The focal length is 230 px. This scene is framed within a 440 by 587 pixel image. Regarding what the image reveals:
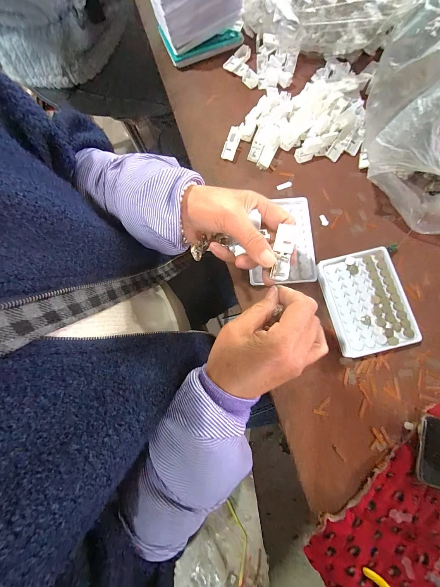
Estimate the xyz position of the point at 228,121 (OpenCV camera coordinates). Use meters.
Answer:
(0.014, -0.283, 0.383)

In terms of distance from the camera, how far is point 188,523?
0.769 ft

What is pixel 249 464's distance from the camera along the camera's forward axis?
0.817 feet

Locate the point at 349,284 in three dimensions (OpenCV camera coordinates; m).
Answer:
(0.176, -0.013, 0.315)

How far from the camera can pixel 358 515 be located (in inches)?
10.87

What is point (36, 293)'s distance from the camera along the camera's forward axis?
0.609 ft

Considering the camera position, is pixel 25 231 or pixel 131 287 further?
pixel 131 287

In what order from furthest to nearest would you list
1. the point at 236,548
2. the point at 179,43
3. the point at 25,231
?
the point at 236,548 → the point at 179,43 → the point at 25,231

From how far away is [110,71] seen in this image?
0.64 metres

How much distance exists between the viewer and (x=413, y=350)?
12.35 inches

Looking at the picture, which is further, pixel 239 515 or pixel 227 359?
pixel 239 515

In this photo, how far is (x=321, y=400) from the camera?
1.007 ft

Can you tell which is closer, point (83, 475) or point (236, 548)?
point (83, 475)

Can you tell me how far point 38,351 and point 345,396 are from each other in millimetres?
342

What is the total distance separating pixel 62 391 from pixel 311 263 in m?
0.32

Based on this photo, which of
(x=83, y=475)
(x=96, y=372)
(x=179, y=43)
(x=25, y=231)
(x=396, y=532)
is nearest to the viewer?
(x=83, y=475)

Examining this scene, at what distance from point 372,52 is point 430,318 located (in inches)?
17.77

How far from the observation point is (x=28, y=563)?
0.12 metres

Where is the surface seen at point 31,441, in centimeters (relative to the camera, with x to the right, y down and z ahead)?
(-12.7, 9.9, 15.7)

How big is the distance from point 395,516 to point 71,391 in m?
0.39

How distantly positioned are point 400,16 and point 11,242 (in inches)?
20.66

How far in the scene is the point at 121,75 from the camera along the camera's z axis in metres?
0.65

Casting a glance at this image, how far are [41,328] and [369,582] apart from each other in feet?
1.43
